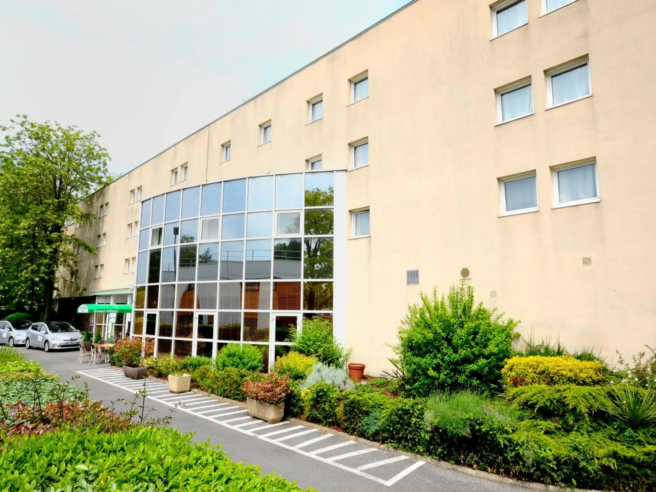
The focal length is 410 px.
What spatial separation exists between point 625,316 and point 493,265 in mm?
3233

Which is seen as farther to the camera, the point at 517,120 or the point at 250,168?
the point at 250,168

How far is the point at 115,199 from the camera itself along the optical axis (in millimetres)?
31146

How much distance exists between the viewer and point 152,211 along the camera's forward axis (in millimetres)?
20516

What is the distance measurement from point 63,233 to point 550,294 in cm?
3701

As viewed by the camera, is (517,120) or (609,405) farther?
(517,120)

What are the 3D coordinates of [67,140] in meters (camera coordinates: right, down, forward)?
(-20.88, -8.41, 32.43)

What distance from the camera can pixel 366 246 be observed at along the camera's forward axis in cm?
1471

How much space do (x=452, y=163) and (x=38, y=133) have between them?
32788mm

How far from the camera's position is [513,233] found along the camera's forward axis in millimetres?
11158

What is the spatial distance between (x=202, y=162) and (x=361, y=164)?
11009mm

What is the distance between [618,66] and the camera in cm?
982

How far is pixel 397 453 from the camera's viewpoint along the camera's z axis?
7970 mm

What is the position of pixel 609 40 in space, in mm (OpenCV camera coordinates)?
(6920, -5035, 9992)

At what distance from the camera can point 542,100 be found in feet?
36.2

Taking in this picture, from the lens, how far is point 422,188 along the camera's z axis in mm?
13261

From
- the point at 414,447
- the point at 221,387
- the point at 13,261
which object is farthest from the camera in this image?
the point at 13,261

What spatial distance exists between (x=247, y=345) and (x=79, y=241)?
25.0 m

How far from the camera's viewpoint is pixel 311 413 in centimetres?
988

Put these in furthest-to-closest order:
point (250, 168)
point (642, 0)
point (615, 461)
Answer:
point (250, 168), point (642, 0), point (615, 461)

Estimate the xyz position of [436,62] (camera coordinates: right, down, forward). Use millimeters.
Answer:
(3563, -6042, 13395)

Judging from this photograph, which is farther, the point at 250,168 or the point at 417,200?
the point at 250,168

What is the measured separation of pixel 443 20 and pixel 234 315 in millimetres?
12837
